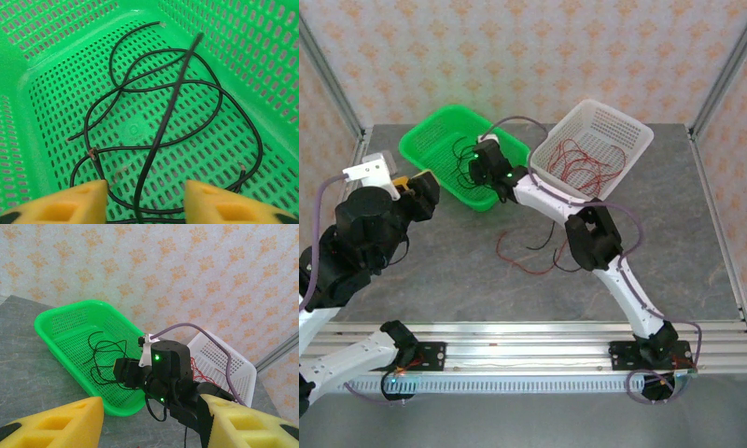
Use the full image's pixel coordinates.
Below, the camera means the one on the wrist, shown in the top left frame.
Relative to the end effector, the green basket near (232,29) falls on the right.
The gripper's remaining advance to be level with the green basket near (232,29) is 11 centimetres.
